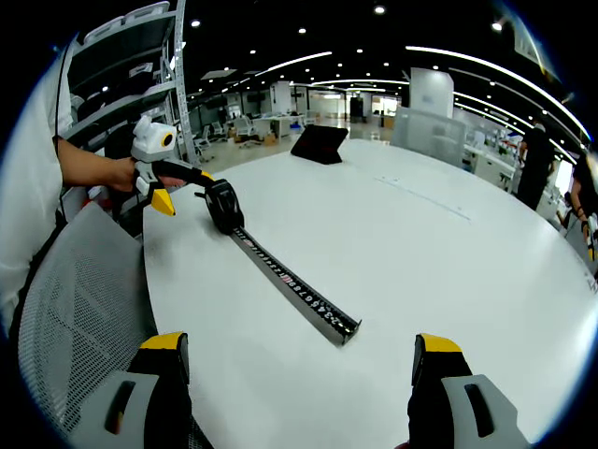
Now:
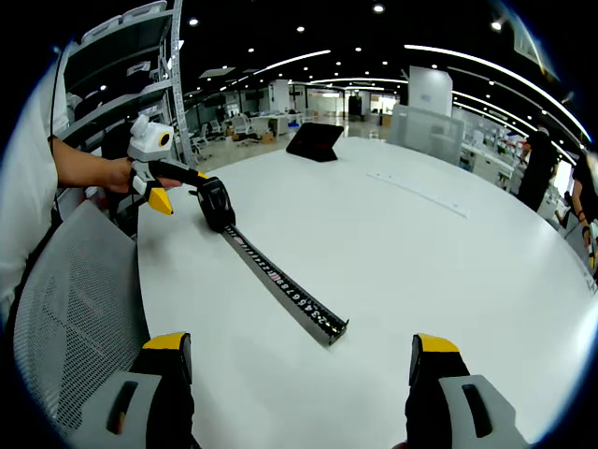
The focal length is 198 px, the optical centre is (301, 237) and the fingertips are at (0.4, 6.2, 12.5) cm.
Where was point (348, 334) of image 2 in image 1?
[360, 334]
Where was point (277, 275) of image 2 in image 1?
[288, 277]
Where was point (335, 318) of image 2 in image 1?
[348, 319]
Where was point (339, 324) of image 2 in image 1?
[352, 324]
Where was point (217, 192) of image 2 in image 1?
[226, 194]
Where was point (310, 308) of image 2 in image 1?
[323, 309]
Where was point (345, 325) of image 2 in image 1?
[357, 325]
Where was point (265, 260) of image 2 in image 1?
[276, 262]
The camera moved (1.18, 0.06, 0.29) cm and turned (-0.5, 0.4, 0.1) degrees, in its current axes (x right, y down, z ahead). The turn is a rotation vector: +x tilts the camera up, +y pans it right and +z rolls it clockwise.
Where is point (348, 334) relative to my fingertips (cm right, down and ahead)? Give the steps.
Same point in image 1: (360, 334)
Lens distortion: too large to triangulate
Depth ≈ 17.6 cm
Right of the camera ≈ 4.7 cm
Down from the camera ≈ 9.6 cm
From the fingertips = (right, down, depth) − fingertips = (4.7, 9.6, 17.6) − (0.4, 6.2, 12.5) = (4.3, 3.4, 5.1) cm
Between the fingers? no
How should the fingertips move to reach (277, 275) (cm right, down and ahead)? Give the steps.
Same point in image 1: (288, 277)
Lens distortion: small
With the camera's turn undone = (288, 277) rotated by (0.5, -0.4, -0.1) degrees = (287, 275)
Shift in x = 287 − 277 = 10 px
Pixels from centre = 287 − 301 = -14 px
Depth = (focal length × move right − pixels from centre × move ahead) / shift = (198 × 1.18 − (-14) × 0.29) / 10 = (233.64 − (-4.06)) / 10 = 237.7 / 10 = 23.8 cm
Right of the camera = (x − centre x) × depth / focal length = (277 − 301) × 23.8 / 198 = -2.9 cm
Down from the camera = (y − centre y) × depth / focal length = (275 − 237) × 23.8 / 198 = 4.6 cm
From the fingertips = (right, down, depth) − fingertips = (-2.9, 4.6, 23.8) − (0.4, 6.2, 12.5) = (-3.3, -1.6, 11.3) cm
Between the fingers? no
